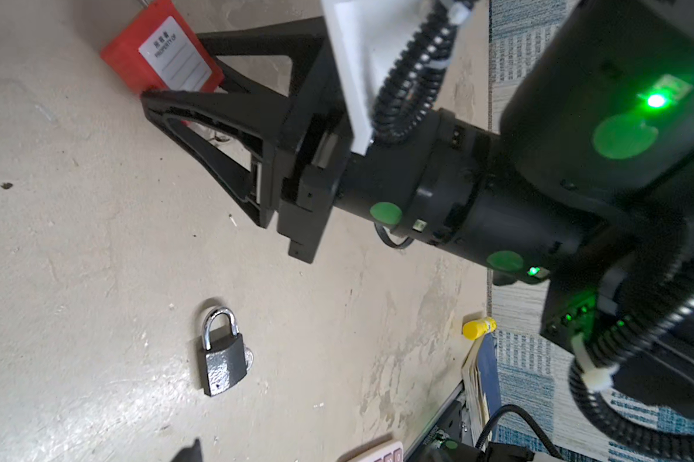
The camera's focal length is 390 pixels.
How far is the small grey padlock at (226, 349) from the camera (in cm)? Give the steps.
Real size ≈ 3.0 cm
Edge pixels: (201, 352), (245, 348)
Size in the image = √((245 − 201)² + (352 − 348)²) = 44 px
Depth = focal length × real size ÷ size in the image = 390 × 3.0 ÷ 44 = 26.6 cm
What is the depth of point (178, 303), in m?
0.241
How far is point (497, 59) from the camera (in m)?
0.693
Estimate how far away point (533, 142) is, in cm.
13.9
